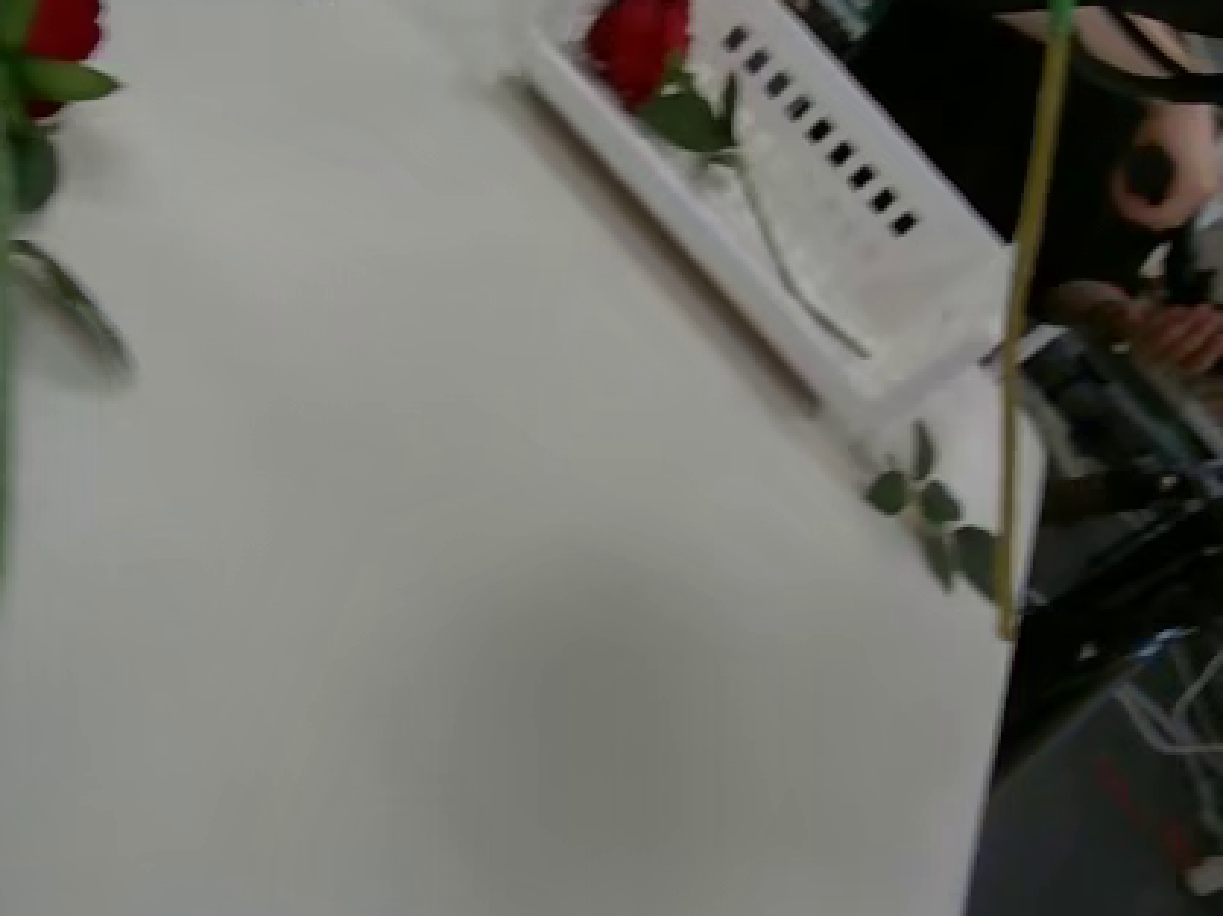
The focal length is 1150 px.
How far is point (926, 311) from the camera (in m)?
0.902
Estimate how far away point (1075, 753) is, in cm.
254.9
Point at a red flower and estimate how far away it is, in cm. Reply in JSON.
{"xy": [630, 48], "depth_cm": 79.5}
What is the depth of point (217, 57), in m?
0.547
